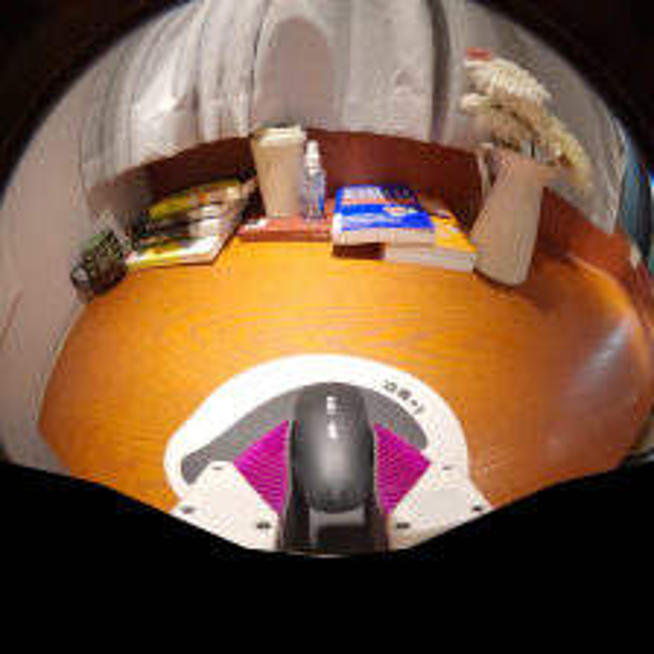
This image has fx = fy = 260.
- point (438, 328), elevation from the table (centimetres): 0.0
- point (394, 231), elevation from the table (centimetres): 5.4
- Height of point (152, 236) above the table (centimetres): 4.7
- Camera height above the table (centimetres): 21.0
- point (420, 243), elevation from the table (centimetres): 3.8
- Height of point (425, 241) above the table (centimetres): 4.4
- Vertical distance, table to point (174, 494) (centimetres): 0.0
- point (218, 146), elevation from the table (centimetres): 16.2
